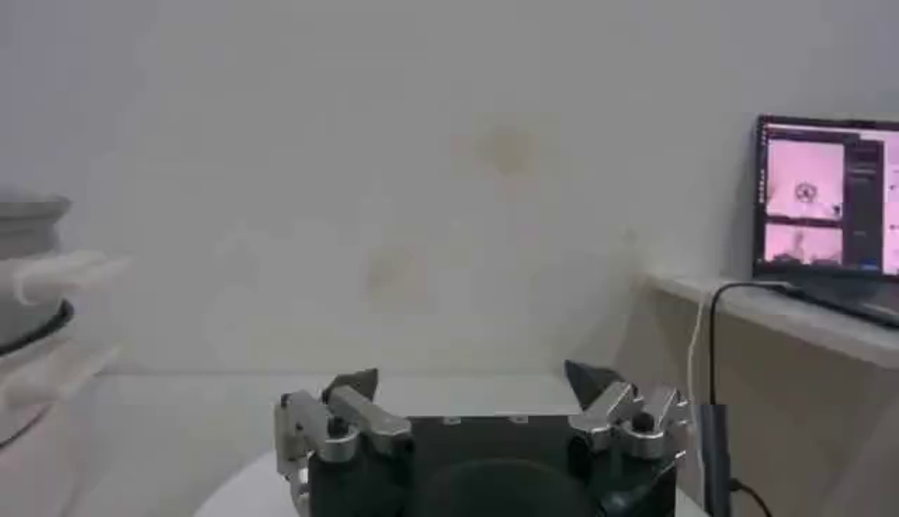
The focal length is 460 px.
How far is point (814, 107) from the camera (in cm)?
68.1
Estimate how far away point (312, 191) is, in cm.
58.8
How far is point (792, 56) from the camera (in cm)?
66.3
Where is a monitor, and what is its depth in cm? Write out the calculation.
Position in the image: (828, 198)
Edges: (825, 275), (828, 120)
Span in pixels = sqrt((828 - 825)^2 + (275 - 120)^2) = 155 px
Actual span ≈ 22.8 cm
Distance = focal length * actual span / span in pixels = 460 * 22.8 / 155 = 67.7 cm
